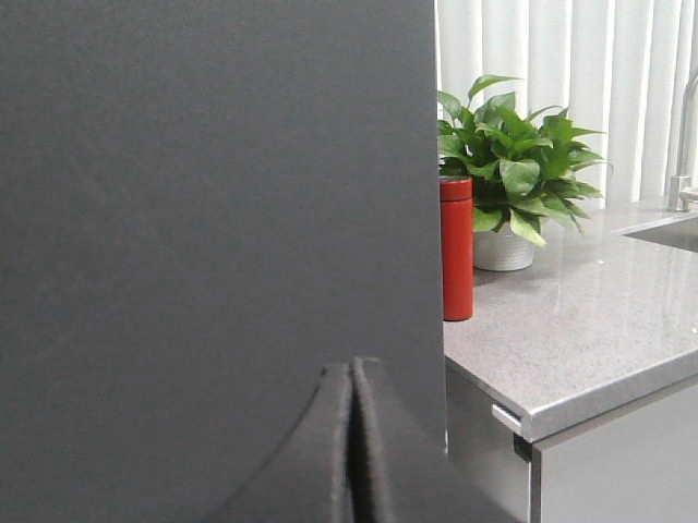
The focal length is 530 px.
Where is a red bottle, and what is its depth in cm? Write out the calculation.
Location: (456, 248)
Edges: (456, 179), (456, 320)
Size in the image = 320 - 179 = 141 px
Actual size ≈ 21.9 cm
Depth = focal length * actual size / size in the image = 530 * 21.9 / 141 = 82.3 cm
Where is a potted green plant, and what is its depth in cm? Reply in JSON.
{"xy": [507, 185], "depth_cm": 87.1}
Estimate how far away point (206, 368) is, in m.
0.43
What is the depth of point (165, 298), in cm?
40.4
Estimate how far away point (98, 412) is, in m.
0.41
